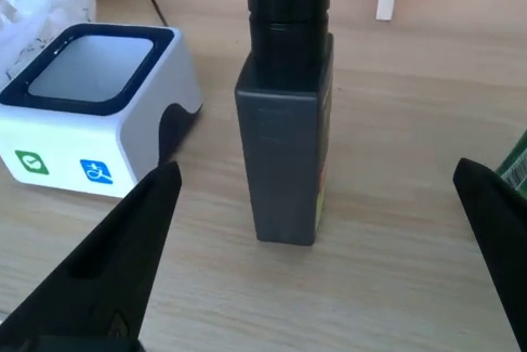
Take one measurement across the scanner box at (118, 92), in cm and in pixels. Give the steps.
Real size ≈ 14.9 cm
Opposite edges: (19, 180), (182, 36)
Size in the image = √((182 - 19)² + (180 - 36)²) = 217 px
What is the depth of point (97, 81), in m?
0.230
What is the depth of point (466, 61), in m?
0.349
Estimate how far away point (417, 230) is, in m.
0.218
